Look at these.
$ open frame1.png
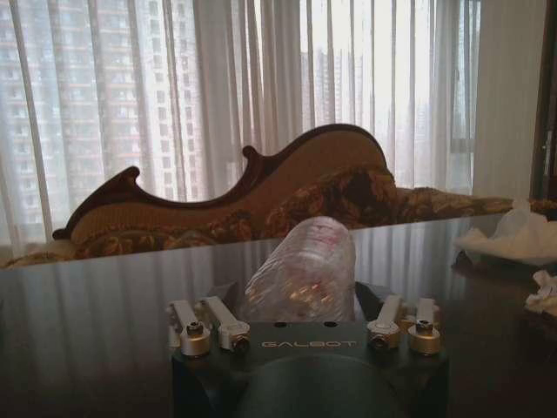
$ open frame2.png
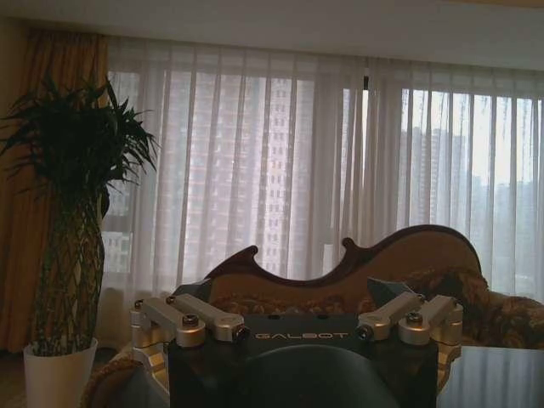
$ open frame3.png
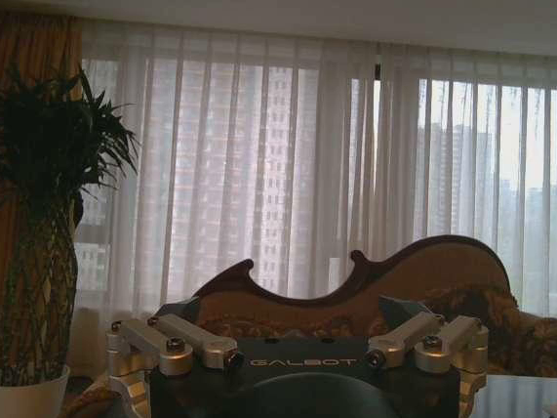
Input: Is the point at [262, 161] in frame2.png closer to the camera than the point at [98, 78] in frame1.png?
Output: no
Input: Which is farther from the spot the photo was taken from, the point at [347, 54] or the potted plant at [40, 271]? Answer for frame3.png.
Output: the point at [347, 54]
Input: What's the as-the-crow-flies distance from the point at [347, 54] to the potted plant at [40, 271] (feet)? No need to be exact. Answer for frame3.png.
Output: 7 ft
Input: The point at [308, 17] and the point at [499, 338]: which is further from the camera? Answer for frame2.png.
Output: the point at [308, 17]
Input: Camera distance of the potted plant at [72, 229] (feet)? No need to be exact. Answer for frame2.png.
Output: 6 ft
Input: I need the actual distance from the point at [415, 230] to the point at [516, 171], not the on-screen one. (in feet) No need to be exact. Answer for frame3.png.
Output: 3 ft
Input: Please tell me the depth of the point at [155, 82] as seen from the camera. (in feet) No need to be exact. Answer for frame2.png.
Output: 8 ft
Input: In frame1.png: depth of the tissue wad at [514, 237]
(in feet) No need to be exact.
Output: 1 ft
